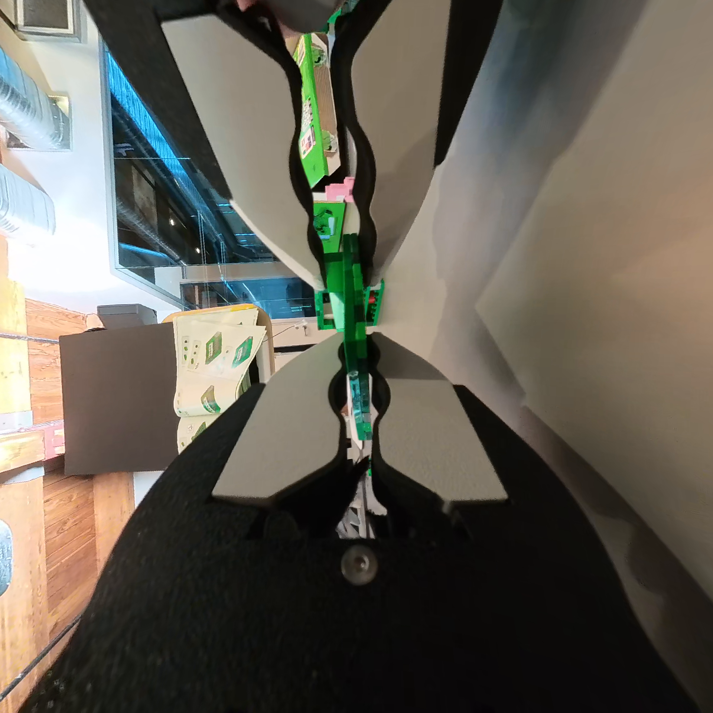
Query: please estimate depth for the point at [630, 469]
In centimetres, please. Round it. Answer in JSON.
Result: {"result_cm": 7}
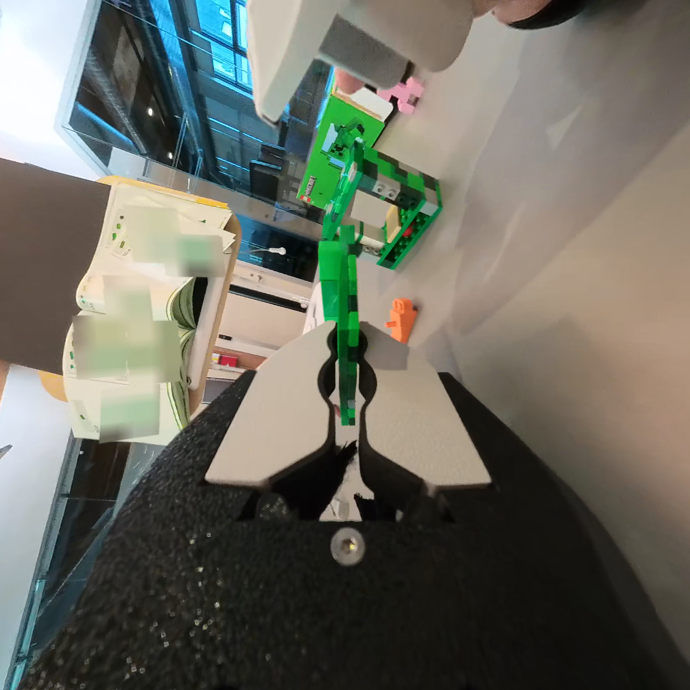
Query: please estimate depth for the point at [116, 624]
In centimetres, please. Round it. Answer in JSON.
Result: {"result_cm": 4}
